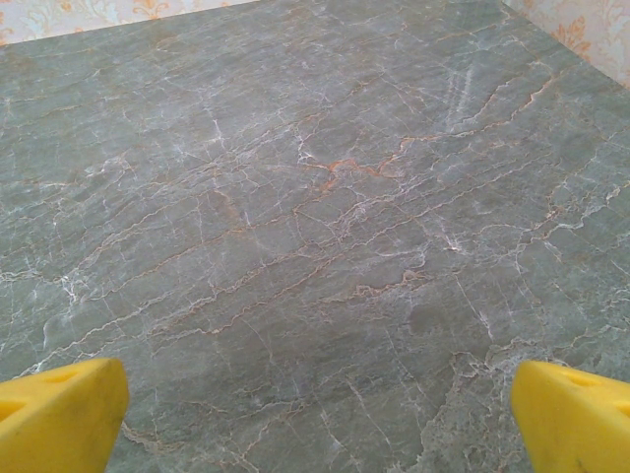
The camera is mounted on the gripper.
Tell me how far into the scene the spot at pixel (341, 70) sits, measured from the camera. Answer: 11.5in
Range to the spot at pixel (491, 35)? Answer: 12.3in
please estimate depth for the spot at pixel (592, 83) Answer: 10.4in
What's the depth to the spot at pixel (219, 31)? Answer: 13.7in
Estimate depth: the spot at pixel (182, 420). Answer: 5.7in
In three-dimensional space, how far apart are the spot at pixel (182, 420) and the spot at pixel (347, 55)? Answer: 10.9in
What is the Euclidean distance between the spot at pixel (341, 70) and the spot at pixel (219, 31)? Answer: 5.3in
